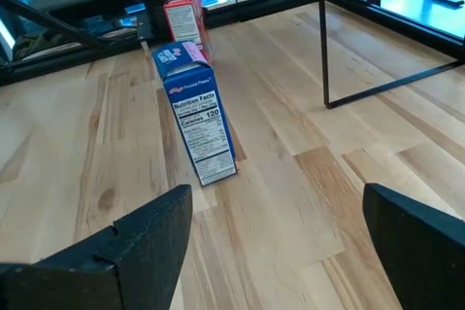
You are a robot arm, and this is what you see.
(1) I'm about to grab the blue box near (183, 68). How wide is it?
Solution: The blue box near (183, 68): about 40 millimeters.
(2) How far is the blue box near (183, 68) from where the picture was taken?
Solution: The blue box near (183, 68) sits about 249 millimeters away.
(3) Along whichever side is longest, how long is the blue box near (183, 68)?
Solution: 135 millimeters.
